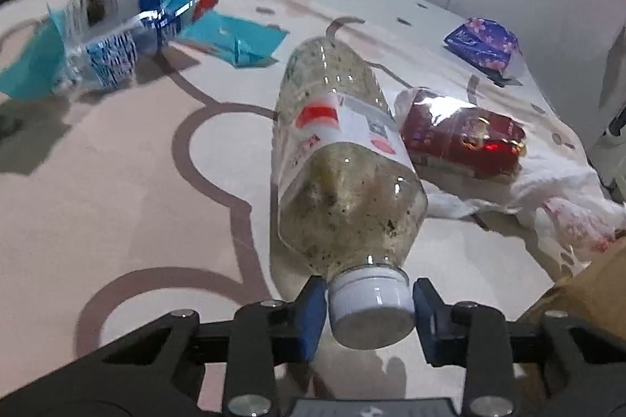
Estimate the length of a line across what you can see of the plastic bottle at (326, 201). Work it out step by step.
Actual size ≈ 6.0 cm
Endpoints: (278, 222), (411, 165)
Size in the image = √((411 - 278)² + (222 - 165)²) = 145 px
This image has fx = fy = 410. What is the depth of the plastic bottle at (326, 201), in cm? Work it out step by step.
Depth = focal length · actual size / size in the image = 410 · 6.0 / 145 = 17.0 cm
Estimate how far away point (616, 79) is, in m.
0.971
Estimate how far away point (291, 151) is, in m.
0.177
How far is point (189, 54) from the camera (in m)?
0.316
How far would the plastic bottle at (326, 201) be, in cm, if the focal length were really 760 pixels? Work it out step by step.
Depth = focal length · actual size / size in the image = 760 · 6.0 / 145 = 31.4 cm
